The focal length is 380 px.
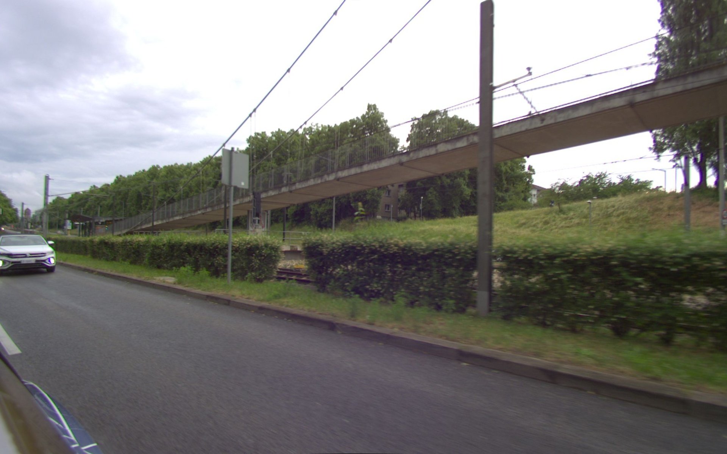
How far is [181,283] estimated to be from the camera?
32.1ft

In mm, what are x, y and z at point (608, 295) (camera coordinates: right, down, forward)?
(3460, 935, 5212)

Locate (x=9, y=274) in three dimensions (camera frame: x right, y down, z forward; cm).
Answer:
(-1231, 168, 1334)

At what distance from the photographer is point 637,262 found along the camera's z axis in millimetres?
5111

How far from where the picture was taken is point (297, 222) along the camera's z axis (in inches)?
2298

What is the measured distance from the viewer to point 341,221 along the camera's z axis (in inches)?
2060

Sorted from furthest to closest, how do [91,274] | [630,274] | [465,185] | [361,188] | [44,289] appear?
1. [465,185]
2. [361,188]
3. [91,274]
4. [44,289]
5. [630,274]

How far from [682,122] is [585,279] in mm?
9500

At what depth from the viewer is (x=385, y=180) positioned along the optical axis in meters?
18.5

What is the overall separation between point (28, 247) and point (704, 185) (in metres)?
50.8

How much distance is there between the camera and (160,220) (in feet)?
114

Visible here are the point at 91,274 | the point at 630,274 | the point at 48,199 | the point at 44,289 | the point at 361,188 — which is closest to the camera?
the point at 630,274

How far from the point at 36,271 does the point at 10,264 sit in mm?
998

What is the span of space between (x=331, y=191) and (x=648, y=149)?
3520 centimetres

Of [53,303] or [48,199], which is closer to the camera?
[53,303]

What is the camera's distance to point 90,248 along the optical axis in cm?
2275

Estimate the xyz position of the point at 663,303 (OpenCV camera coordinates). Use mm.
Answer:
(3919, 978, 4845)

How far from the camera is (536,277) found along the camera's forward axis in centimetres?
581

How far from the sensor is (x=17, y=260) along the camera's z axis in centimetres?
1477

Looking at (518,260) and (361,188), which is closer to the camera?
(518,260)

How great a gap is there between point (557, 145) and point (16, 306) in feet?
51.5

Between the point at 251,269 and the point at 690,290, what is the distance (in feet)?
31.1
